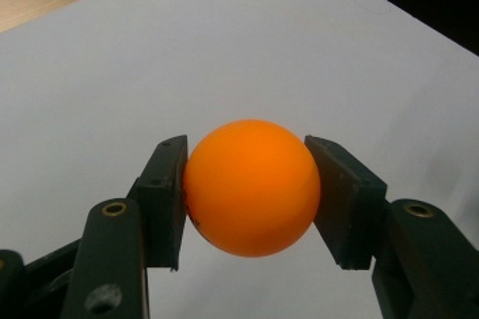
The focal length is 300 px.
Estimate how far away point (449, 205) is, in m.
0.250
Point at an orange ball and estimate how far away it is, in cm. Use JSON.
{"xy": [250, 173], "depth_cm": 8.0}
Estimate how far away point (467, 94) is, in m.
0.321
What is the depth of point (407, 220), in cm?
6.7
